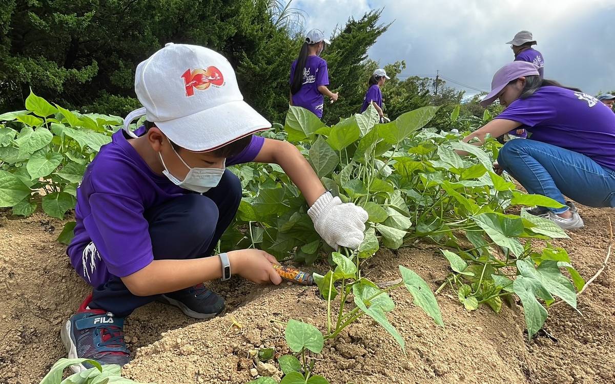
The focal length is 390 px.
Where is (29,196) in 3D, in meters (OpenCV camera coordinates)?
(-1.05, 0.02, 1.47)

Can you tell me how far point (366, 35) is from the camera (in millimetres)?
8281

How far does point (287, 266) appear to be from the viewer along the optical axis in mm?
1202

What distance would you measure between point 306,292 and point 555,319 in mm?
655

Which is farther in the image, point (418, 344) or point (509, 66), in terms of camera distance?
point (509, 66)

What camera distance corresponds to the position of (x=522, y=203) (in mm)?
1085

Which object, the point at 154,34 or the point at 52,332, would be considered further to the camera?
the point at 154,34

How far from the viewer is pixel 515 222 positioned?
3.14 feet

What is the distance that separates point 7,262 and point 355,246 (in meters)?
1.08

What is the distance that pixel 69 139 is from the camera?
5.12 ft

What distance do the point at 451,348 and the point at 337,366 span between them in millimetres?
244

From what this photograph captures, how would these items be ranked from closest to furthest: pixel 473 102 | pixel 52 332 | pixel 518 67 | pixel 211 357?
pixel 211 357 < pixel 52 332 < pixel 518 67 < pixel 473 102

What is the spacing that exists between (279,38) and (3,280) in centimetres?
596

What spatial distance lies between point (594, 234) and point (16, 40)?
4.89 meters

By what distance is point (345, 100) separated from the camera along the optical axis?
7.99 metres

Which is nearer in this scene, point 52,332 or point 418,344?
point 418,344

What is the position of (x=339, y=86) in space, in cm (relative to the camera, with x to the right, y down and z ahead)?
(64, -214, 788)

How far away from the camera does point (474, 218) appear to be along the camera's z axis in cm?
100

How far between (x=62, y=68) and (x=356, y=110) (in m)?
5.35

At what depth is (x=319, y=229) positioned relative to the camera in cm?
105

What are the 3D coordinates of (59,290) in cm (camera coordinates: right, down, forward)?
(-76, 30, 119)

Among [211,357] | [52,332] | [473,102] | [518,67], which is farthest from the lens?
[473,102]

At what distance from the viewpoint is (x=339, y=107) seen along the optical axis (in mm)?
7625
